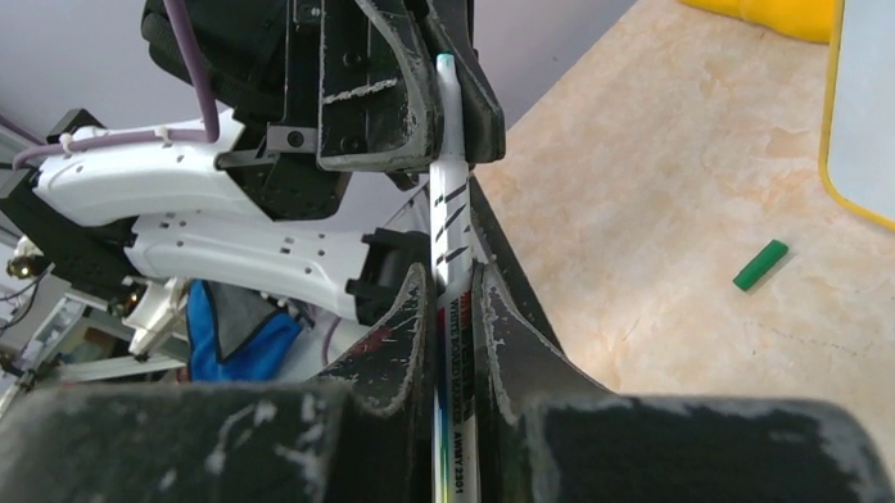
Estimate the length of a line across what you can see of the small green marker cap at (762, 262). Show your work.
True size ≈ 4.3 cm
Edge pixels: (738, 287), (782, 242)
Apparent size = √((782 − 738)² + (287 − 242)²) = 63 px
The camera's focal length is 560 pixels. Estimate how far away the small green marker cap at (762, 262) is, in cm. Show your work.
Depth = focal length × true size / apparent size = 560 × 4.3 / 63 = 38.2 cm
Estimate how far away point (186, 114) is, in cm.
68.0
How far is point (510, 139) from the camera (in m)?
0.721
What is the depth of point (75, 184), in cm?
39.3
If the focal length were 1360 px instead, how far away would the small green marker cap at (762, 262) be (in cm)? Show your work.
Depth = focal length × true size / apparent size = 1360 × 4.3 / 63 = 92.8 cm
